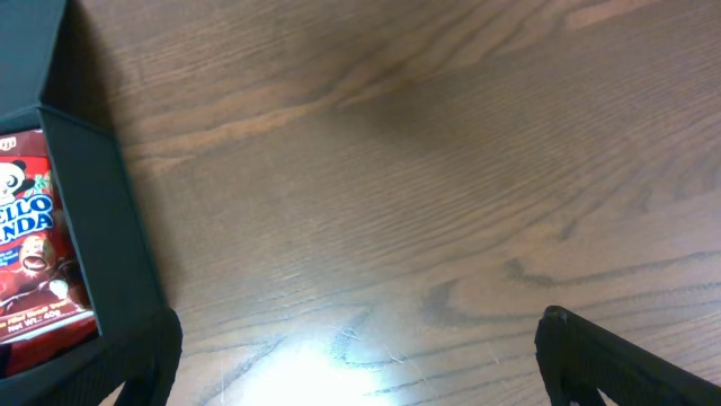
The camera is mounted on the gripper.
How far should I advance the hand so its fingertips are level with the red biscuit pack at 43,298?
~12.0 centimetres
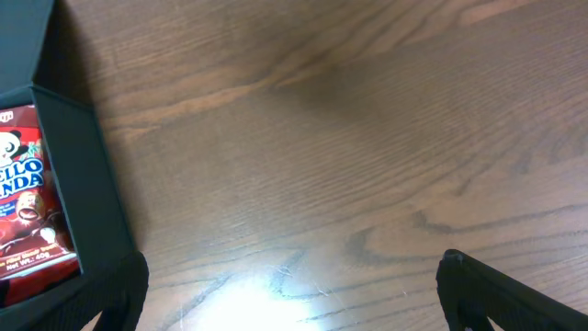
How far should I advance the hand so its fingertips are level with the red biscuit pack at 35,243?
~12.0 centimetres
